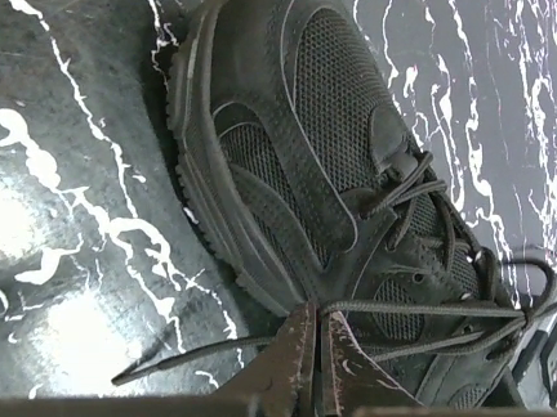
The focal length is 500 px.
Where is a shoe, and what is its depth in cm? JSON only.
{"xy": [316, 194], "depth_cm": 18.2}
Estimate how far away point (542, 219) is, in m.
0.52
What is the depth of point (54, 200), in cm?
17.3
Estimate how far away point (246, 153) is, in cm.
18.3
